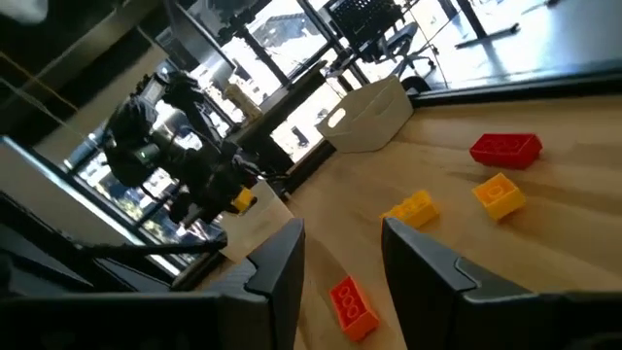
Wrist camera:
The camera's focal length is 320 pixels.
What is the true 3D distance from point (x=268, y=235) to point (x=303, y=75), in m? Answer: 0.78
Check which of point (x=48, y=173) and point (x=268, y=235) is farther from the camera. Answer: point (x=48, y=173)
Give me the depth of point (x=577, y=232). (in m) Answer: 0.24
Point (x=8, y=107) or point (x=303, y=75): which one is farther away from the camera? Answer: point (x=8, y=107)
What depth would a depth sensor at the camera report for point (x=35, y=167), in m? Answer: 2.75
